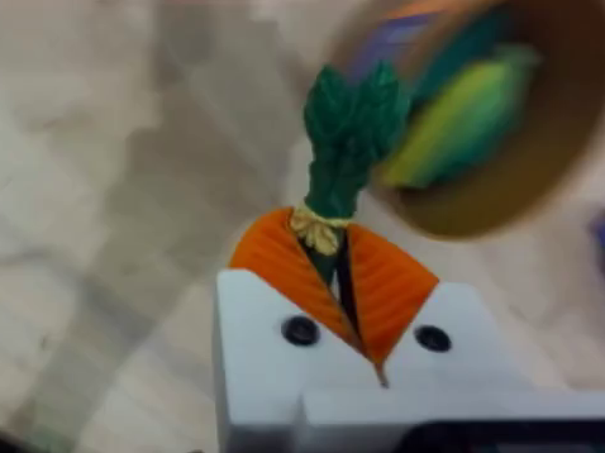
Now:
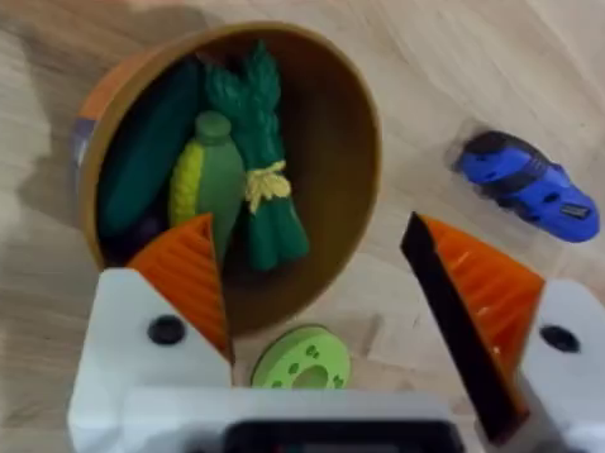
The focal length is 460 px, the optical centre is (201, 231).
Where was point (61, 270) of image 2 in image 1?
[267, 156]
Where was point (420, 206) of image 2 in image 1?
[550, 254]
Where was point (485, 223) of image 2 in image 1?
[600, 301]
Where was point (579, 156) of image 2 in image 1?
out of view
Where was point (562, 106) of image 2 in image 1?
out of view
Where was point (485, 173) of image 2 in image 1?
out of view
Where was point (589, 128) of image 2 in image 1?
out of view
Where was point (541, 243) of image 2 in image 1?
out of view
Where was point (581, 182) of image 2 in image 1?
out of view
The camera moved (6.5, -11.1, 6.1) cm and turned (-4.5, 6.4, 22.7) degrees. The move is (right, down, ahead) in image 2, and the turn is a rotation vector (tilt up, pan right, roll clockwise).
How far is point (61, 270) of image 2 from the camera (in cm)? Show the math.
Match in image 1: (267, 156)
Lens distortion: small
Corrected for the turn = (267, 156) rotated by (4.5, -6.4, -22.7) degrees = (176, 110)
Parallax in y = 110 - 270 = -160 px
Pixels from centre = 110 - 231 = -121 px
Depth = (focal length * move down - pixels from centre * move ahead) / parallax = (460 * (-11.1) - (-121) * 6.1) / (-160) = (-5106 - (-738.1)) / (-160) = -4367.9 / (-160) = 27.3 cm
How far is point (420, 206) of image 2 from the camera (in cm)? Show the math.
Match in image 1: (550, 254)
Lens distortion: small
Corrected for the turn = (550, 254) rotated by (4.5, -6.4, -22.7) degrees = (456, 100)
Parallax in y = 100 - 206 = -106 px
Pixels from centre = 100 - 231 = -131 px
Depth = (focal length * move down - pixels from centre * move ahead) / parallax = (460 * (-11.1) - (-131) * 6.1) / (-106) = (-5106 - (-799.1)) / (-106) = -4306.9 / (-106) = 40.6 cm
